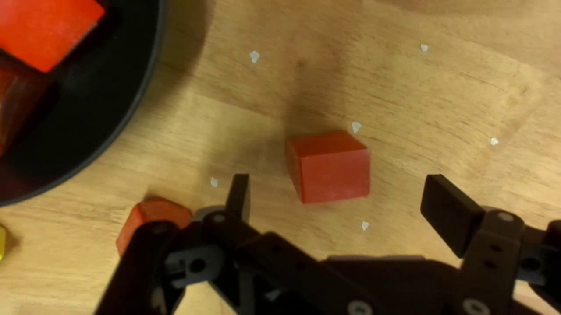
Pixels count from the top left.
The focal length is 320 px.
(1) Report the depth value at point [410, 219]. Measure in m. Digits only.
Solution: 0.222
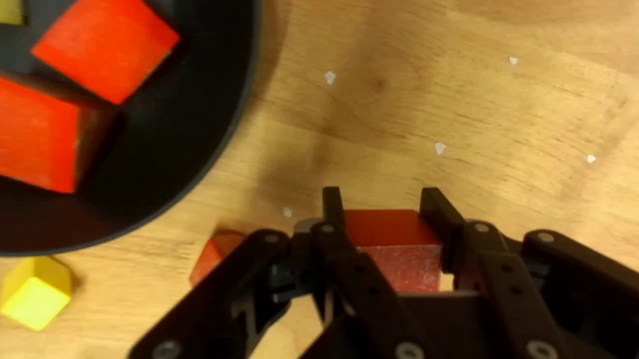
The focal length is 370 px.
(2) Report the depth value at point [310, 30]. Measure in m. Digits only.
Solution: 0.175
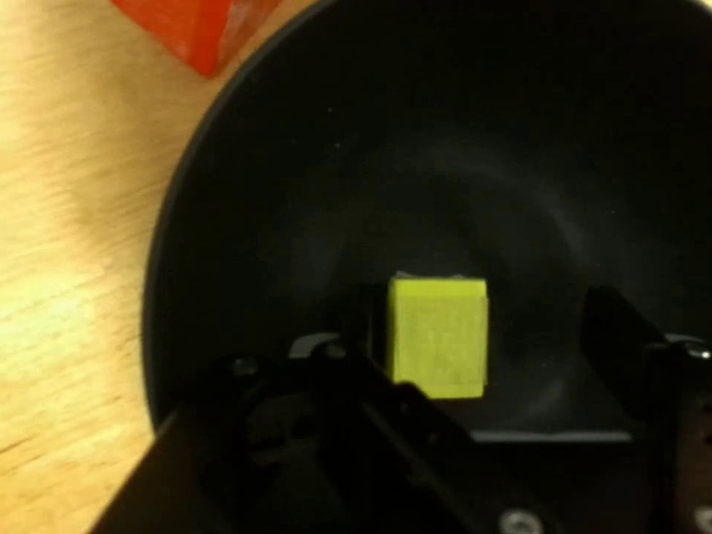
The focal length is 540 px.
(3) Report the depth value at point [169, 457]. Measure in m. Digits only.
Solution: 0.089
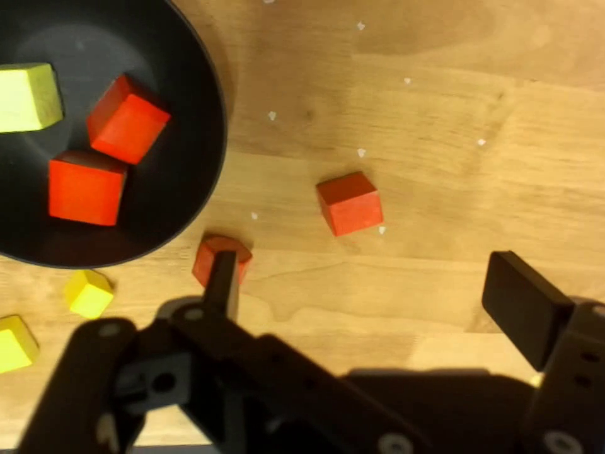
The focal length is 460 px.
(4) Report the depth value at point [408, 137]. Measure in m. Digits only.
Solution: 0.345
